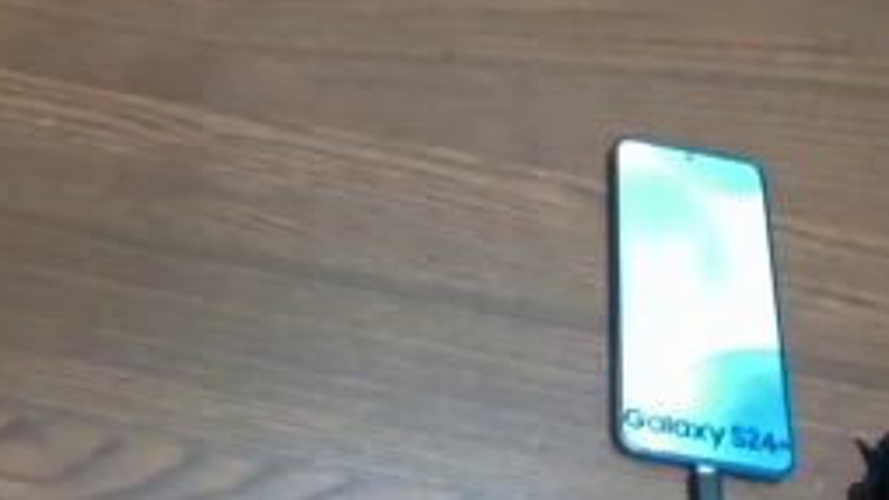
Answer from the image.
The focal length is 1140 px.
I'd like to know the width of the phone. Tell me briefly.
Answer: Maybe 7.6cm.
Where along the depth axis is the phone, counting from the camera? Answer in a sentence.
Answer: The phone sits about 48.2cm away.
